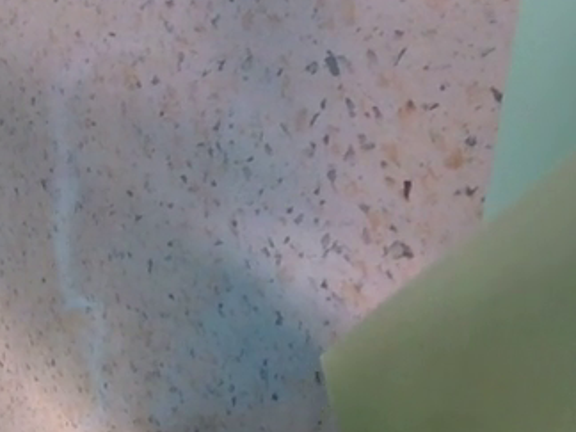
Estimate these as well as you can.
As far as I can tell, the point at [38, 130] is 25.7 centimeters from the camera.
The offset in depth of the point at [223, 109] relative to the point at [543, 418] is 7.9 centimeters.
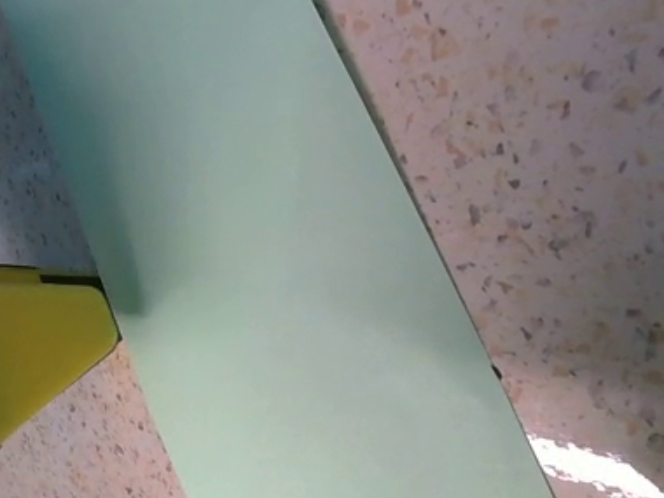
As far as I can tell, the point at [663, 303] is 9.2 centimeters from the camera.
The offset in depth of the point at [303, 484] relative to the point at [626, 70] is 6.4 centimeters.
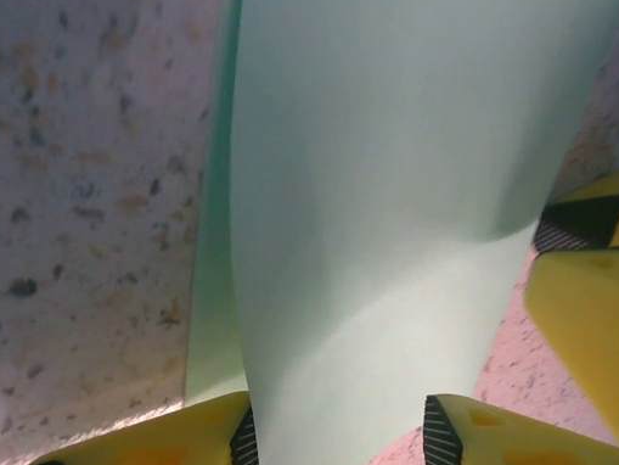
As far as I can tell, the point at [405, 444] is 14.9 centimeters from the camera.
The offset in depth of the point at [535, 194] relative to the point at [201, 289] is 3.5 centimeters.
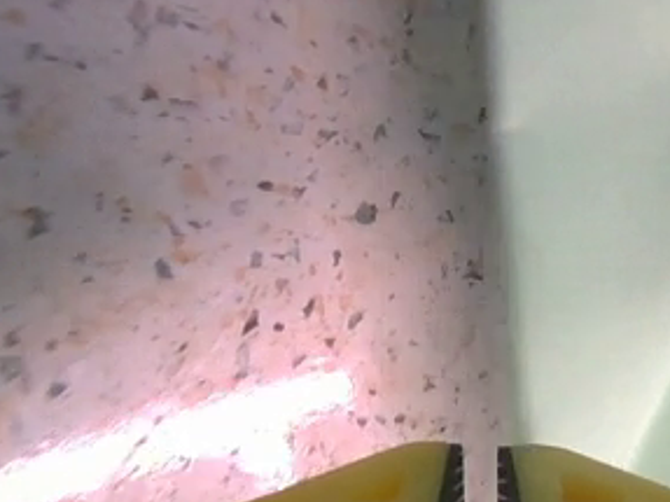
As far as I can tell, the point at [344, 199] is 13.5 centimeters from the camera.
The offset in depth of the point at [647, 421] relative to the point at [22, 437] is 4.2 centimeters.
